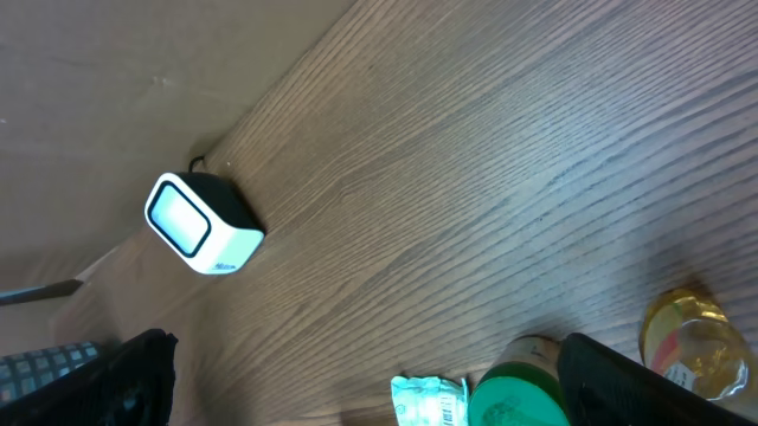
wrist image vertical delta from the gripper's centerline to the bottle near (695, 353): Down: 3.1 inches
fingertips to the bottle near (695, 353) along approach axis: 3.1 inches
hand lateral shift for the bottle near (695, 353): Right: 6.6 inches
